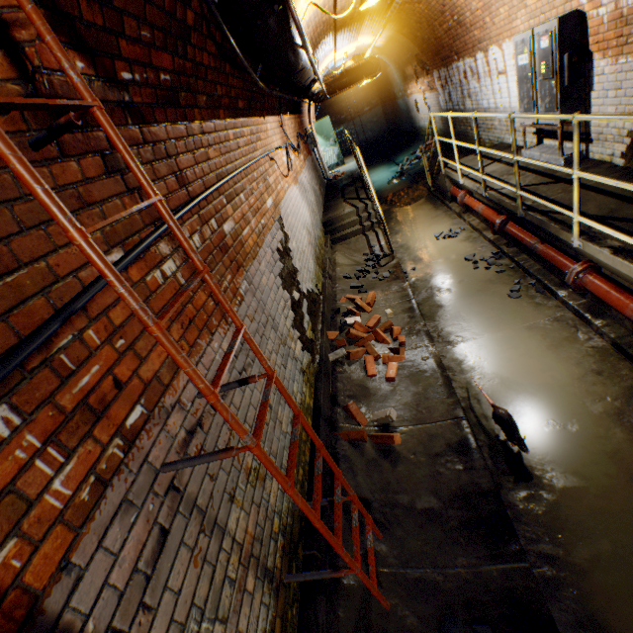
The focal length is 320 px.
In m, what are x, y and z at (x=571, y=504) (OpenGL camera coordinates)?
(1.97, -1.46, -2.45)

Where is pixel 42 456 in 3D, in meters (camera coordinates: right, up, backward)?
(-0.84, -0.43, -0.97)

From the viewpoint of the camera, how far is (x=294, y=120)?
8.23 meters

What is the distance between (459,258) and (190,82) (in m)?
5.23

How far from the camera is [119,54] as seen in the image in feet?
4.97

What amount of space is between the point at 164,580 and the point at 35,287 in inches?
47.2

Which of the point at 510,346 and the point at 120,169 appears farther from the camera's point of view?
the point at 510,346

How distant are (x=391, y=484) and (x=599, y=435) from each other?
185cm

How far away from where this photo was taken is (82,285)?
4.06 ft

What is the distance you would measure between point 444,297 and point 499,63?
16.9 ft

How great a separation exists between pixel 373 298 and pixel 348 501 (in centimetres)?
349

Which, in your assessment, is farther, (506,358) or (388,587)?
(506,358)

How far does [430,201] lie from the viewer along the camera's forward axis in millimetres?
9156

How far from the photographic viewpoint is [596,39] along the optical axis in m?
4.04

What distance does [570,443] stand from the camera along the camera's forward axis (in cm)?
279

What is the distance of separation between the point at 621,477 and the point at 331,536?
244cm

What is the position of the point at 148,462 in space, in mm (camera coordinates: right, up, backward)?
(-705, -614, -1331)

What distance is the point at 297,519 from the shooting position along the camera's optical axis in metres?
2.36

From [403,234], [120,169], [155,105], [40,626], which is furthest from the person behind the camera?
[403,234]

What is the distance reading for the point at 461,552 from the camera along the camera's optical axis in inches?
93.3

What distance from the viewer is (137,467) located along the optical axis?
1276 millimetres

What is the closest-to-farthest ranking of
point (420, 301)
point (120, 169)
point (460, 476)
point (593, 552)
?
point (120, 169) < point (593, 552) < point (460, 476) < point (420, 301)

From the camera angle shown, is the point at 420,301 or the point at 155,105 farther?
the point at 420,301
